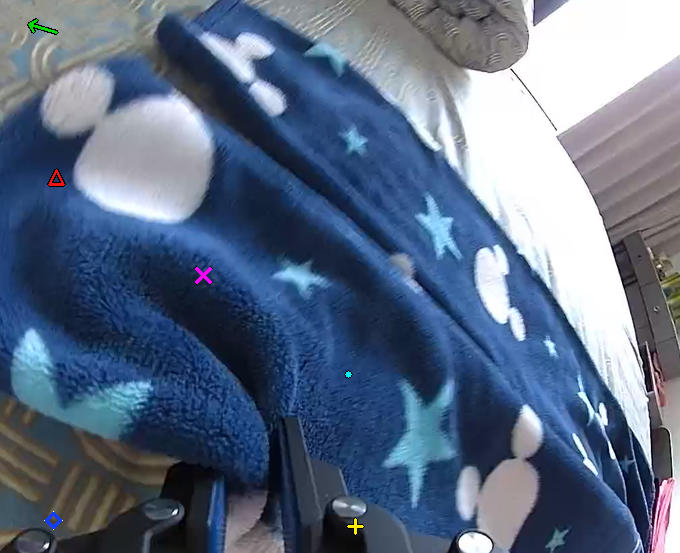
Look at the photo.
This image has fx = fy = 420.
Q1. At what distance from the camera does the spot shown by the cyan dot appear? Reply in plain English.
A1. Approximately 164 millimetres.

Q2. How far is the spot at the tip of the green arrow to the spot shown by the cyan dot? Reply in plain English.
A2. Just about 261 millimetres.

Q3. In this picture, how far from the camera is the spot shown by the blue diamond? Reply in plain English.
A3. The camera is 86 millimetres from the spot shown by the blue diamond.

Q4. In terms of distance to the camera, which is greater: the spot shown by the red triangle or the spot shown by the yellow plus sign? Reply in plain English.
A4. The more distant is the spot shown by the red triangle.

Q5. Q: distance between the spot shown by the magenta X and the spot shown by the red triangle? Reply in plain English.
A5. That's roughly 65 millimetres.

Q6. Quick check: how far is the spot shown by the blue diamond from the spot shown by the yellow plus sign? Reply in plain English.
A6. 93 millimetres or so.

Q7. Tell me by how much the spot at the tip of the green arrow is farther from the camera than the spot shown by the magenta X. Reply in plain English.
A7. About 38 millimetres further away.

